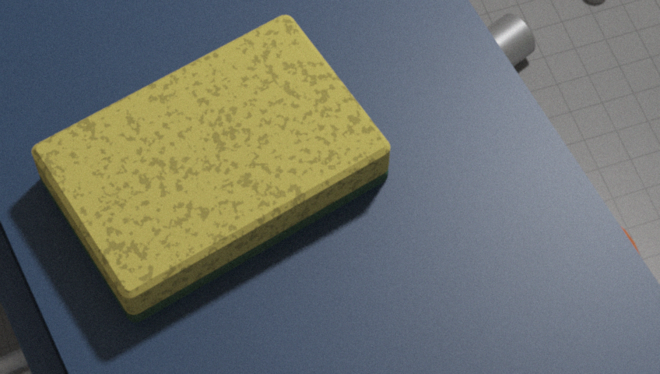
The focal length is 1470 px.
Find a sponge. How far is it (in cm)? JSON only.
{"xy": [211, 165], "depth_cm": 54.3}
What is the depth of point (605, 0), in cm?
106.7
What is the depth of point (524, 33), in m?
1.015
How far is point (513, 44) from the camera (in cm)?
101.2
